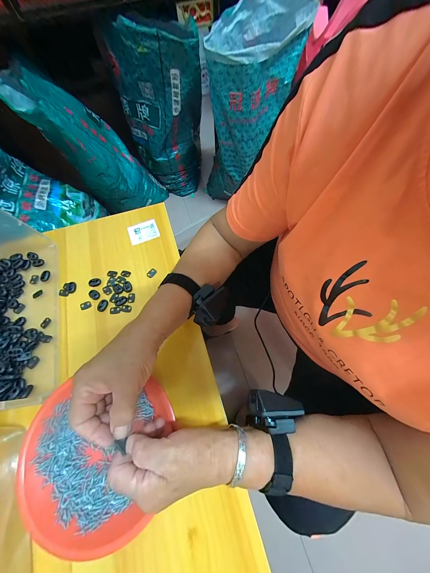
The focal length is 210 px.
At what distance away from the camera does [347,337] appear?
214mm

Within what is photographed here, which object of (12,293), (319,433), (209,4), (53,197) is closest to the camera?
(319,433)

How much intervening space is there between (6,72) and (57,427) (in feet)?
3.46

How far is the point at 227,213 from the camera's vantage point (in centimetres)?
29.3

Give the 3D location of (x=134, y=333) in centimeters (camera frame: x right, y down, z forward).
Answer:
(-8.8, 5.2, 22.5)

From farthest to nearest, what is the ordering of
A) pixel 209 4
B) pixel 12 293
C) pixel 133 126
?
pixel 133 126 > pixel 209 4 > pixel 12 293

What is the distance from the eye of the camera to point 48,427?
279 millimetres

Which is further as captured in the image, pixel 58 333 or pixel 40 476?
pixel 58 333

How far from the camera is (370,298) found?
0.20 metres

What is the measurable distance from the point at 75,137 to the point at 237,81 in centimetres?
51.3

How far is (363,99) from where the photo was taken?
0.14 metres

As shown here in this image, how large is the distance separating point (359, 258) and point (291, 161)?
0.358ft

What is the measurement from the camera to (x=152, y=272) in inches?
15.18

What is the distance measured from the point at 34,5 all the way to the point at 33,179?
0.48 m

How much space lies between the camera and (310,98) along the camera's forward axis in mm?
165

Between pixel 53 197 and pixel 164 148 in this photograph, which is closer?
pixel 53 197

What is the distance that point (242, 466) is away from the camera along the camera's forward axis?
8.07 inches

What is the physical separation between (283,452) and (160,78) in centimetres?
102.1

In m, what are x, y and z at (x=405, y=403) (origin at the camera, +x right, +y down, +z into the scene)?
(0.170, 0.104, 0.183)

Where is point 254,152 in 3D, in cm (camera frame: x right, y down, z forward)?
(15.2, -51.9, 79.6)

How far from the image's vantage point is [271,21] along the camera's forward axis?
2.190 feet

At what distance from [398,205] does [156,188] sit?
3.646ft

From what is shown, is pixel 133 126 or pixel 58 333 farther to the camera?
pixel 133 126
